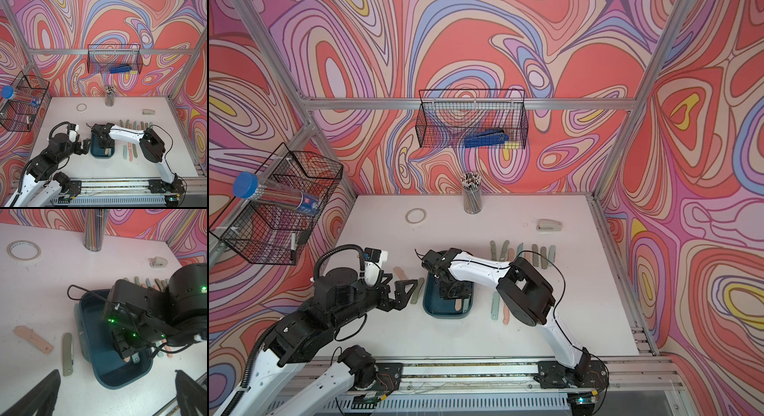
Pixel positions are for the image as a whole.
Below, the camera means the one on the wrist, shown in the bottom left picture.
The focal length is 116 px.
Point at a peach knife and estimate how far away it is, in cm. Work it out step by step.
Position in the image: (33, 338)
Edges: (16, 327), (51, 350)
Span in the image = √((51 − 16)² + (350 − 327)²) = 42 px
Actual span ≈ 10.2 cm
Depth = focal length × actual span ÷ span in the image = 116 × 10.2 ÷ 42 = 28.2 cm
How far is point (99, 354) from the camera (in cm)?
32.1
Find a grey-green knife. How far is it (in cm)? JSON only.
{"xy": [67, 354], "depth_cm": 29.5}
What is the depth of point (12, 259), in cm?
36.4
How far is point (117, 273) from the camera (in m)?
0.49
